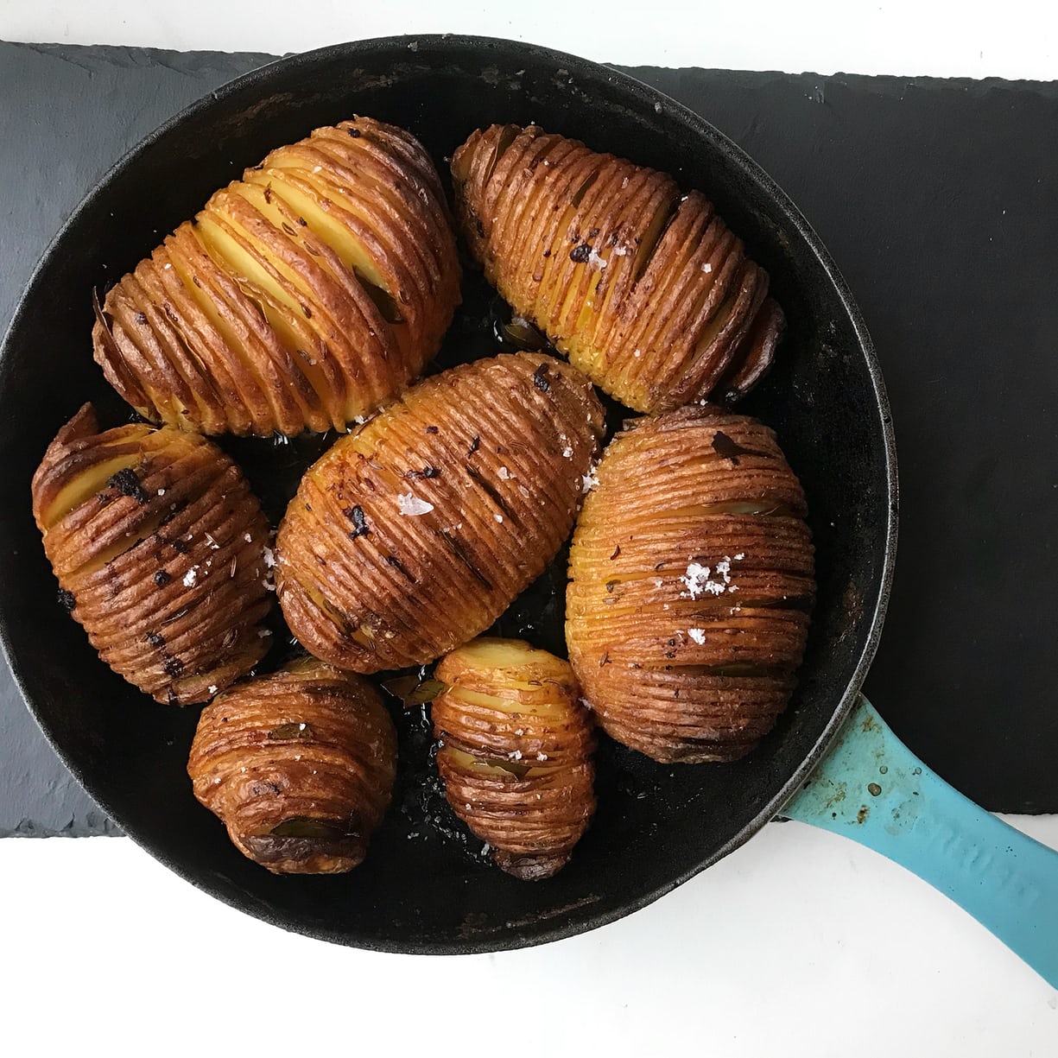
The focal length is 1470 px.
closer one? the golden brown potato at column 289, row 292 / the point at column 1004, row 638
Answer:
The golden brown potato at column 289, row 292.
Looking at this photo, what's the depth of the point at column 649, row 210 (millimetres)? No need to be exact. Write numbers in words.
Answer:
Four hundred forty millimetres.
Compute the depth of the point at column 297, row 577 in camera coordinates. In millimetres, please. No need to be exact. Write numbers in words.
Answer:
Four hundred forty-three millimetres.
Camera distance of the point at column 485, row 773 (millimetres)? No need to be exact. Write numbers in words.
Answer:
Four hundred forty-nine millimetres.
